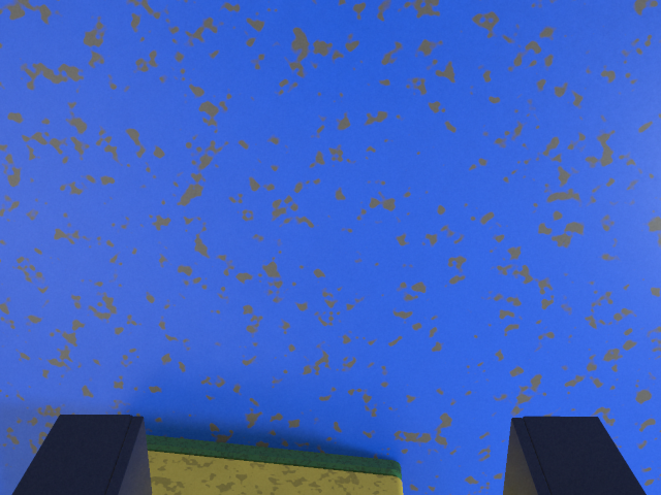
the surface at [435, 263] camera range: 21.4 cm.
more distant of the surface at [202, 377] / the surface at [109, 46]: The surface at [202, 377].
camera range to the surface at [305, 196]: 20.7 cm.
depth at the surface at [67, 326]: 22.5 cm.
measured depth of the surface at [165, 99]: 19.7 cm.
